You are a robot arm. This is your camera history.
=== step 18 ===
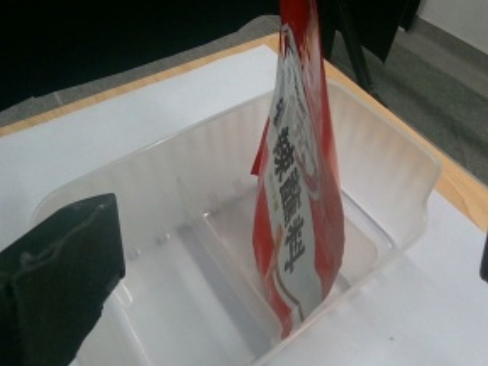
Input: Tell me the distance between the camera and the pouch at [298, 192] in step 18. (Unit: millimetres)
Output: Estimated at 188 mm.
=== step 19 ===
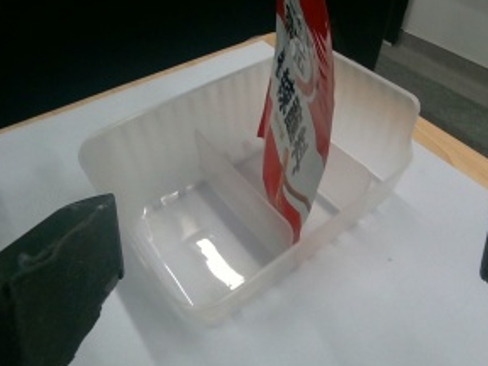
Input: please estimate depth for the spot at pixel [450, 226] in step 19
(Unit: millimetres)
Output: About 308 mm.
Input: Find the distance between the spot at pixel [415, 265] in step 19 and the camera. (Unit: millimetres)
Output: I'd say 286 mm.
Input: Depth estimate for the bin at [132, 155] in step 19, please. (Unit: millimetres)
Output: 299 mm or so.
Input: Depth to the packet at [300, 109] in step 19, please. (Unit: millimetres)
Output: The depth is 235 mm.
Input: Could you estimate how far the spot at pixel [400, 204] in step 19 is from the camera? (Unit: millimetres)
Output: The camera is 327 mm from the spot at pixel [400, 204] in step 19.
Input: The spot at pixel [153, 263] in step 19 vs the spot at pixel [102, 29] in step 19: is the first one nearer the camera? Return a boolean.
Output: true
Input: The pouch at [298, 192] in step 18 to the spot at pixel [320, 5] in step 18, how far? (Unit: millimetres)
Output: I'd say 1415 mm.
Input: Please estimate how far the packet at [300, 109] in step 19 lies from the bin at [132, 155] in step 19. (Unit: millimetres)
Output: Just about 142 mm.
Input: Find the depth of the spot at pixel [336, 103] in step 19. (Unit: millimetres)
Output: I'd estimate 352 mm.
